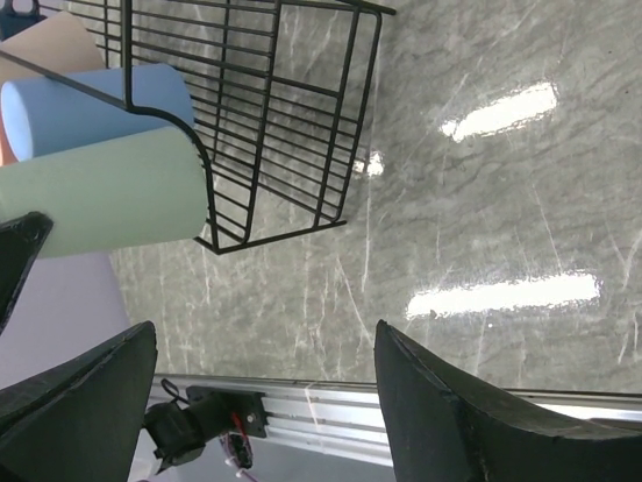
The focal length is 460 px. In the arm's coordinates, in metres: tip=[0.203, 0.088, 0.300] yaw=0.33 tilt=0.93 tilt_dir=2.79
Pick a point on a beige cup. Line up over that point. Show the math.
Beige cup: pixel (58, 43)
Spot straight below the gripper: (555, 209)
Gap right in the picture: about -0.388 m
Gap up in the picture: about 0.130 m
Picture right, in the arm's axes = (cos(yaw), sin(yaw)) = (cos(0.33), sin(0.33)) = (0.946, 0.324)
Picture up, in the arm's axes = (-sin(yaw), cos(yaw)) = (-0.324, 0.946)
Move = gap right * picture right + gap up * picture up = -0.388 * (0.946, 0.324) + 0.130 * (-0.324, 0.946) = (-0.409, -0.003) m
Goal = tip + move = (0.203, 0.088) + (-0.409, -0.003) = (-0.206, 0.085) m
Distance to move = sqrt((-0.409)^2 + (-0.003)^2) = 0.409 m
Lined up to begin with (within 0.02 m)? 0.409 >= 0.02, so no
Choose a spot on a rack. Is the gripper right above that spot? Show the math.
Rack: pixel (278, 122)
Spot straight below the gripper: (555, 209)
Gap right in the picture: about -0.290 m
Gap up in the picture: about 0.056 m
Picture right, in the arm's axes = (cos(yaw), sin(yaw)) = (cos(0.33), sin(0.33)) = (0.946, 0.324)
Picture up, in the arm's axes = (-sin(yaw), cos(yaw)) = (-0.324, 0.946)
Move = gap right * picture right + gap up * picture up = -0.290 * (0.946, 0.324) + 0.056 * (-0.324, 0.946) = (-0.292, -0.041) m
Goal = tip + move = (0.203, 0.088) + (-0.292, -0.041) = (-0.089, 0.047) m
Distance to move = sqrt((-0.292)^2 + (-0.041)^2) = 0.295 m
Lined up (within 0.02 m)? 0.295 >= 0.02, so no
